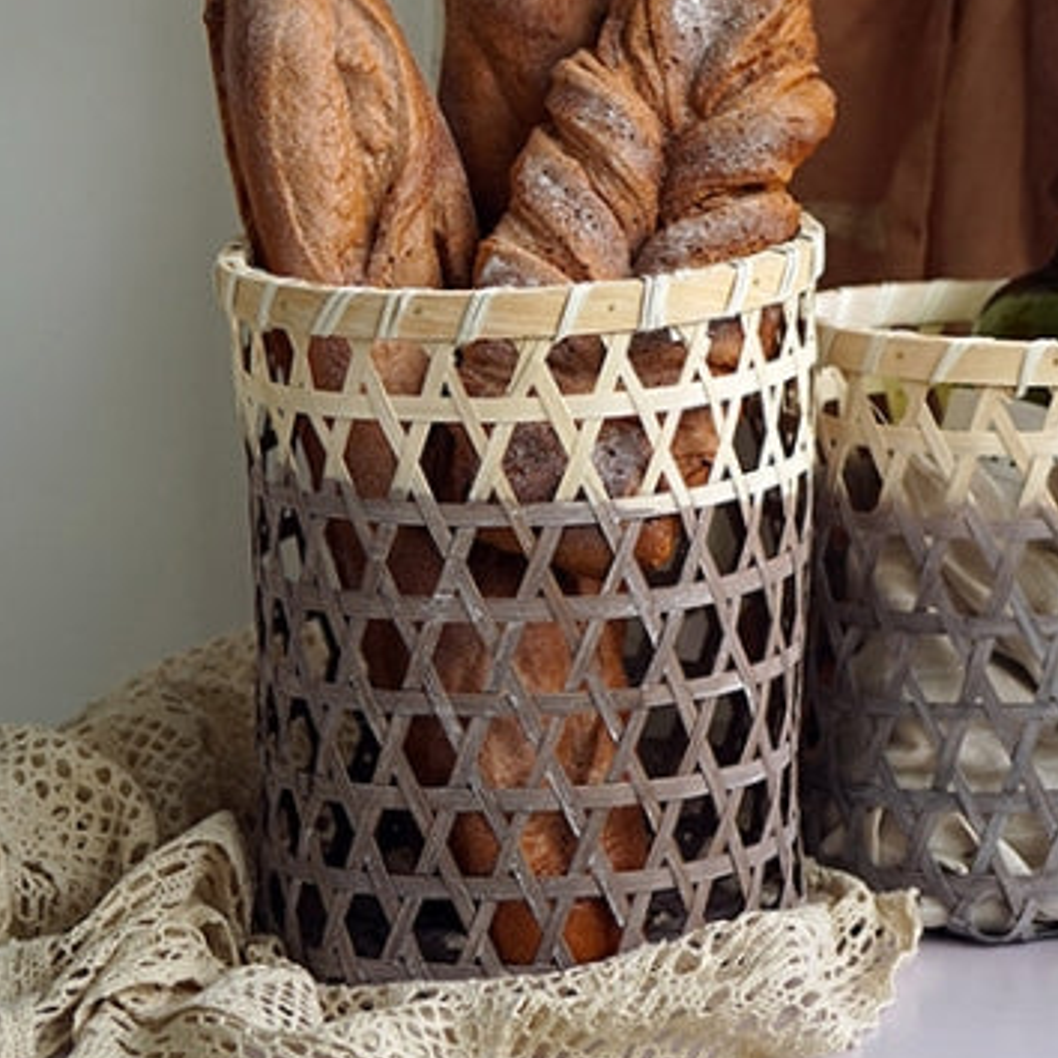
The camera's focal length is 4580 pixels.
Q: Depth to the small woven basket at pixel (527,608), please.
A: 1.43 m
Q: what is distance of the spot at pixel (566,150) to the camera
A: 1.48 m
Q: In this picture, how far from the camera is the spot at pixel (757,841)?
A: 1.49 m
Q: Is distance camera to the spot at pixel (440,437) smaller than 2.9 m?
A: Yep
